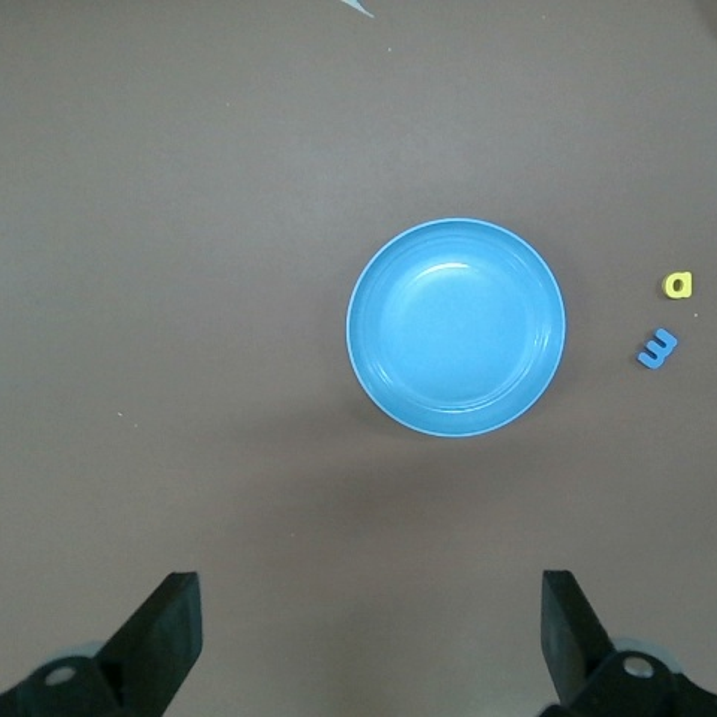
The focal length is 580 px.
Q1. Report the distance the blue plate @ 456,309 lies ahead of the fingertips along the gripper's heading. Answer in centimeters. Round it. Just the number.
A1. 38

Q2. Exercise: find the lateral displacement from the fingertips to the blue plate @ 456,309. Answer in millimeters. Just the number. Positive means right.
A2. 53

